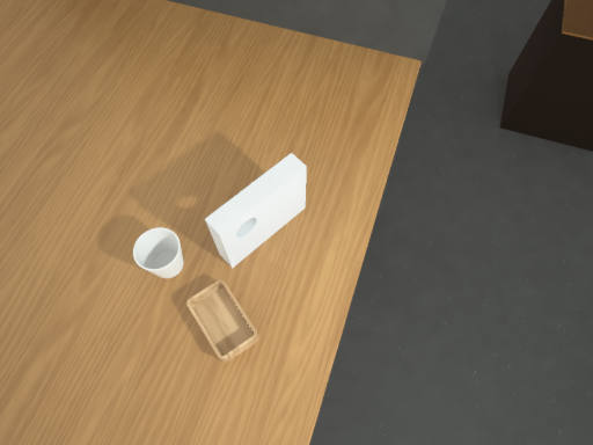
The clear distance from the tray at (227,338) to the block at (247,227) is 3.9 cm.
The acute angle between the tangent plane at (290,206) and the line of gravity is 0°.
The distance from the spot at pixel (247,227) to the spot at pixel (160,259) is 20.0 cm.
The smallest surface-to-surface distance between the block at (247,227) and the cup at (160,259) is 6.0 cm.
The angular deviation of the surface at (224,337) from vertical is 90°.
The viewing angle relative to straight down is 26°.
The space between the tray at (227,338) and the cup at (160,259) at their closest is 6.3 cm.
